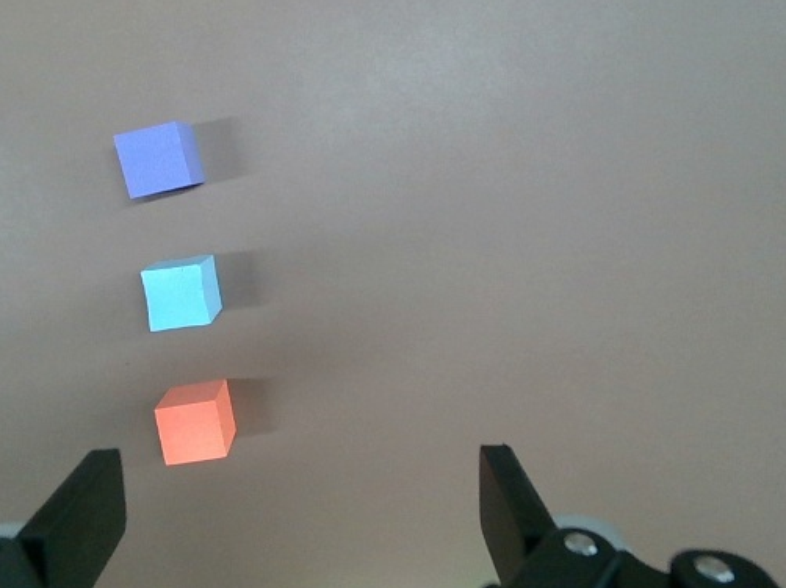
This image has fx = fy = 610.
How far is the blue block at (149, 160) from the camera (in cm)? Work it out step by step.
True size ~ 7.4 cm
Edges: (122, 167), (198, 149)
Size in the image = sqrt((198 - 122)**2 + (167 - 149)**2) = 78 px
Depth = focal length * true size / size in the image = 610 * 7.4 / 78 = 57.9 cm
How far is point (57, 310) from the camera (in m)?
0.63
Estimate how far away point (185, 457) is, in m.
0.59
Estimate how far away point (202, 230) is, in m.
0.62
